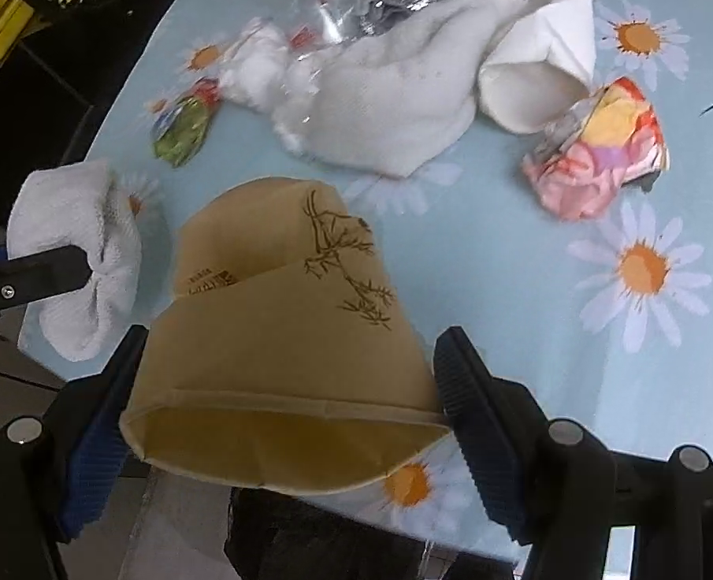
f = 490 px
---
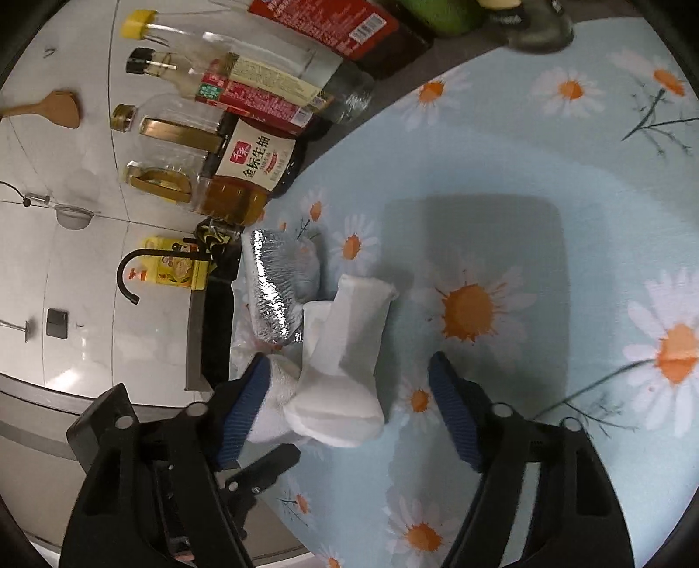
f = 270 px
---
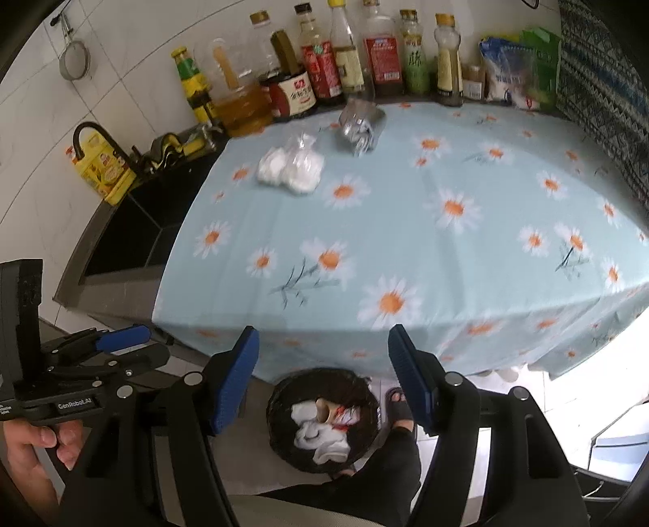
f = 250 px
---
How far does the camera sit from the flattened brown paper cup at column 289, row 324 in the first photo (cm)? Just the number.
10
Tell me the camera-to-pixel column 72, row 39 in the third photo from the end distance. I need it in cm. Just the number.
52
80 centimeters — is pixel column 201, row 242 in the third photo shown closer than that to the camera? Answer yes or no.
yes
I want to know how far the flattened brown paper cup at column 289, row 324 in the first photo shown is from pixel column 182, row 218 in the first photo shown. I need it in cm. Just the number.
21
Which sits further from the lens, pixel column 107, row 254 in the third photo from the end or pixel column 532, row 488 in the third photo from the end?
pixel column 107, row 254 in the third photo from the end
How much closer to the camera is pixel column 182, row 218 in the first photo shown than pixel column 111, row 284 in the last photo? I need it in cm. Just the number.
7
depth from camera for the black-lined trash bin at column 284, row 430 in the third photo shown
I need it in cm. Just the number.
49
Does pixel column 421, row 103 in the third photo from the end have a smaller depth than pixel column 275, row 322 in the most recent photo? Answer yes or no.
yes
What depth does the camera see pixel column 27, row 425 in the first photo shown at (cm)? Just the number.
7
